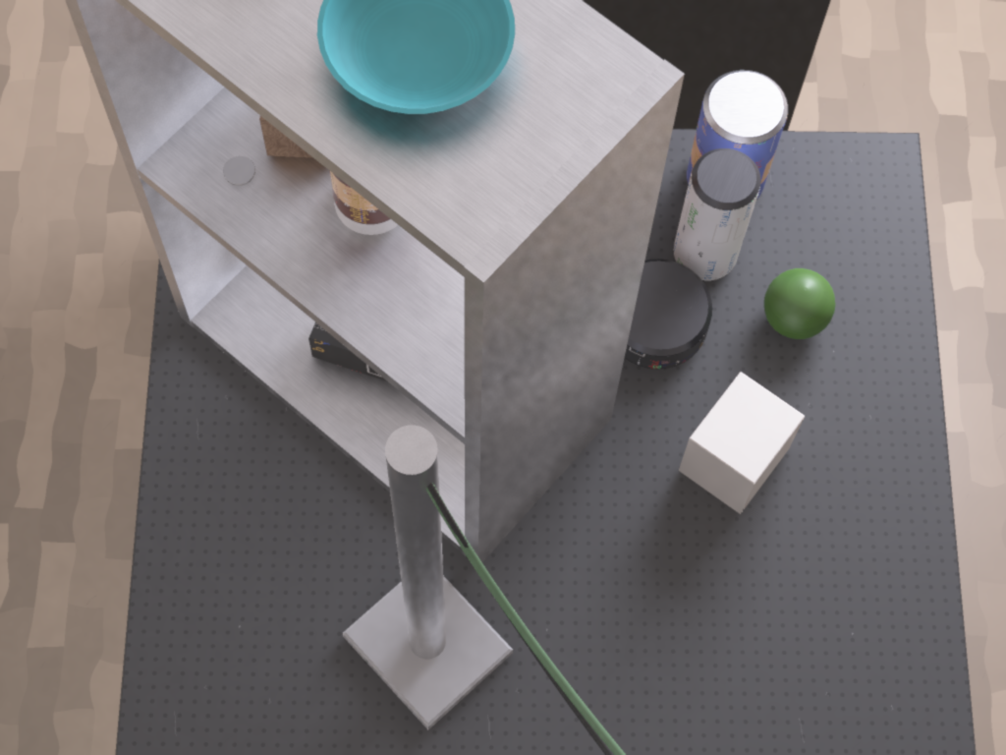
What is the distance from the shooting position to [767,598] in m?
1.370

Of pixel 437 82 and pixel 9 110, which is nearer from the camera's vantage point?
pixel 437 82

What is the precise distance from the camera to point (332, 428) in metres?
1.401

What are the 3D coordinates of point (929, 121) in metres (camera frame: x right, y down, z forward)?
(0.611, -0.366, 2.560)

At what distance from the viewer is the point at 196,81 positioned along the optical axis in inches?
46.83

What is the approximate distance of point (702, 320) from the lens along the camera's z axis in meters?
1.418

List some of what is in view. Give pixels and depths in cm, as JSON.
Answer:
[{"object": "bowl", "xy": [416, 49], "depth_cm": 94.3}]

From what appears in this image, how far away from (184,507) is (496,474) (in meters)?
0.302

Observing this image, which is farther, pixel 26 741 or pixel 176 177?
pixel 26 741

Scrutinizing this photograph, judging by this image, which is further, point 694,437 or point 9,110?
point 9,110

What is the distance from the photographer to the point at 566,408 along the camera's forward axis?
1.257 metres

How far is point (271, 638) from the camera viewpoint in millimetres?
1351

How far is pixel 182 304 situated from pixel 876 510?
56.9 cm

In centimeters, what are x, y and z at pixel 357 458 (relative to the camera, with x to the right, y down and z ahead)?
(-11.4, 6.3, 139.2)

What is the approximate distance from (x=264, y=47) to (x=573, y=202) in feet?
0.601

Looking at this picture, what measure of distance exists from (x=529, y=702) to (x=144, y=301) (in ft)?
4.118

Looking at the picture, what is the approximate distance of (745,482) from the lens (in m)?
1.335

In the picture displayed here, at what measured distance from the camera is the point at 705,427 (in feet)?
4.403
